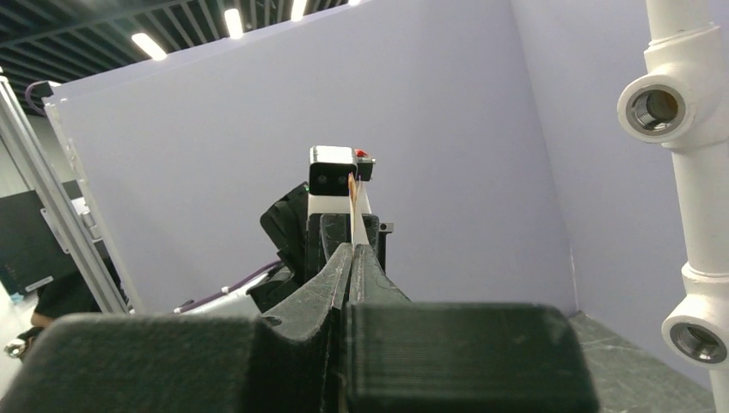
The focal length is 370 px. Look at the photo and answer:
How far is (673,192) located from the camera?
24.33 inches

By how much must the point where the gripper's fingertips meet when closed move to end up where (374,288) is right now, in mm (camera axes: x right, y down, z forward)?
(7, 2, -55)

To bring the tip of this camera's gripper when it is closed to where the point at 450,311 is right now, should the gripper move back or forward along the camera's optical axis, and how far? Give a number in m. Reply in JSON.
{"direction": "back", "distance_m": 0.115}

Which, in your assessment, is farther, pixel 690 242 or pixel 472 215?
pixel 472 215

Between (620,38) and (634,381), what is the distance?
2.113ft

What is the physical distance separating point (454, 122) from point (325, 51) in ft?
1.079

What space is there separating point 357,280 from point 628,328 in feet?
3.149

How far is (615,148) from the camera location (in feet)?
2.324

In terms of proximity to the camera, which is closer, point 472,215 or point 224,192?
point 224,192

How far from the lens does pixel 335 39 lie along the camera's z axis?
0.806 meters

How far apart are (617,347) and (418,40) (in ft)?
2.664

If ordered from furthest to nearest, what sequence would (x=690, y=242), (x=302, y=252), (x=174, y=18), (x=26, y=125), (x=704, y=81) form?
(x=174, y=18) > (x=26, y=125) > (x=302, y=252) > (x=690, y=242) > (x=704, y=81)

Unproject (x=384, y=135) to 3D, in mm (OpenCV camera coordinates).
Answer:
(30, -156, 842)

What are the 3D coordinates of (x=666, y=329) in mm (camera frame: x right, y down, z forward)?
(194, 82, 243)

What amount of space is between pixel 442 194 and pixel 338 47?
0.404 metres

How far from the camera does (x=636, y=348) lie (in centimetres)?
80.0

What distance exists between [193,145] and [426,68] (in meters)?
0.540

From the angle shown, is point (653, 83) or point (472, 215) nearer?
point (653, 83)

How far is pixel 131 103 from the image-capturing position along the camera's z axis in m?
0.779

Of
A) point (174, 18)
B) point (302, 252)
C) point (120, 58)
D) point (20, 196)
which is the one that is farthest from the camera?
point (120, 58)

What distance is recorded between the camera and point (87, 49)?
315.6 centimetres

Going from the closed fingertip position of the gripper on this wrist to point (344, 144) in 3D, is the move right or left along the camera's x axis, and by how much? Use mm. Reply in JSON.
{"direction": "left", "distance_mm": 55}

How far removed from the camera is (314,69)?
2.656 feet

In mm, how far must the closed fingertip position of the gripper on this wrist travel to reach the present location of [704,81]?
207

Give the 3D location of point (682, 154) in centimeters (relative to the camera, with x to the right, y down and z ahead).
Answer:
(18.7, -3.0, 22.1)

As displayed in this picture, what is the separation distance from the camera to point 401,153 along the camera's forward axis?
0.850 m

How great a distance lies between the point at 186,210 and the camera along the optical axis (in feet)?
2.674
